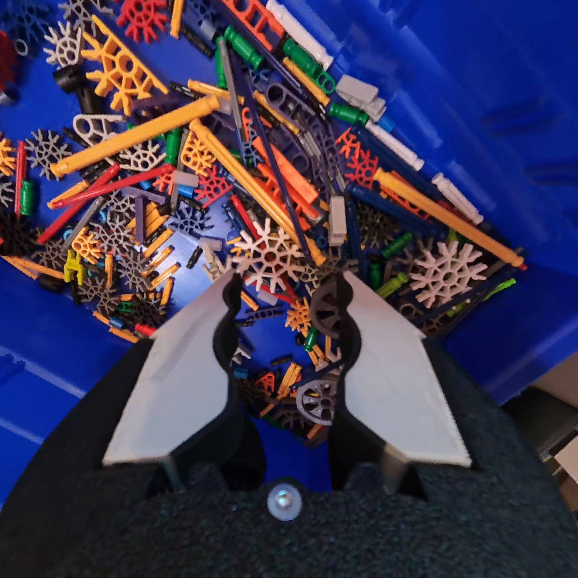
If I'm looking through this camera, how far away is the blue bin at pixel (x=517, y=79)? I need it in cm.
8.3
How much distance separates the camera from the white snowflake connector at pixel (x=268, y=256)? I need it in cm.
16.5
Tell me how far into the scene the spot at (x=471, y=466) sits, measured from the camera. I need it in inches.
2.3
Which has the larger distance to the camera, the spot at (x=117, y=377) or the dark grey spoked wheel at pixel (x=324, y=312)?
dark grey spoked wheel at pixel (x=324, y=312)
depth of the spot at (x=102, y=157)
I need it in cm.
14.9
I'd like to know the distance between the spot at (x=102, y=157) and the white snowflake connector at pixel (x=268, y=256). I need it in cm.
9.0
